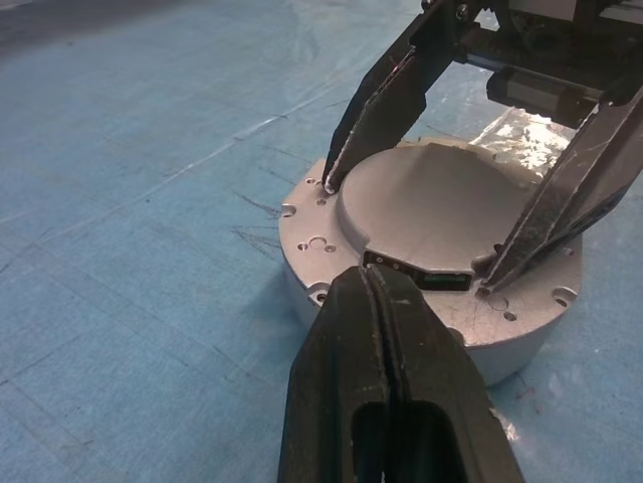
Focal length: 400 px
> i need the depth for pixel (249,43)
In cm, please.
35.8 cm
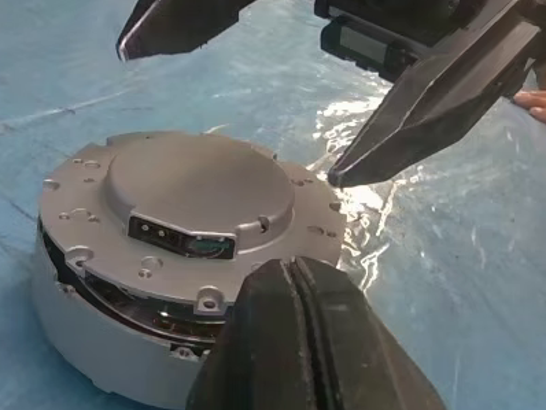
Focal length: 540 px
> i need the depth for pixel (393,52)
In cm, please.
17.3 cm
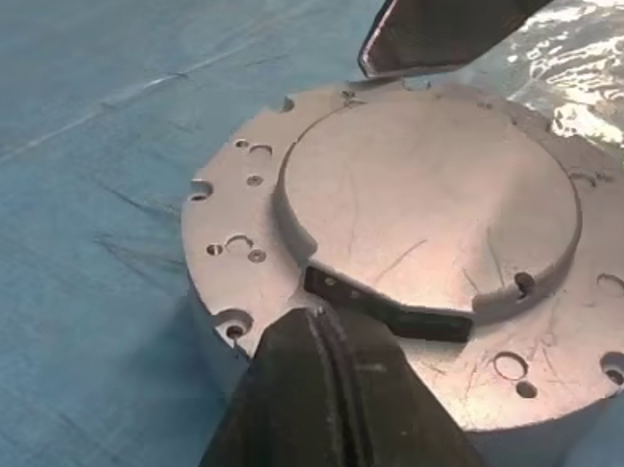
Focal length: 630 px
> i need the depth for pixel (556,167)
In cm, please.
13.7 cm
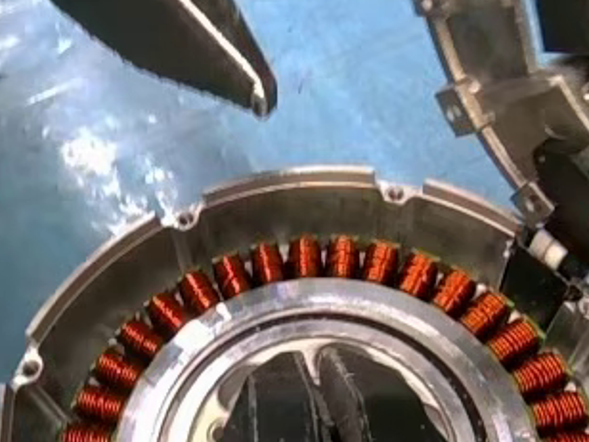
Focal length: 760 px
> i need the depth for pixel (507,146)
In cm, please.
10.8 cm
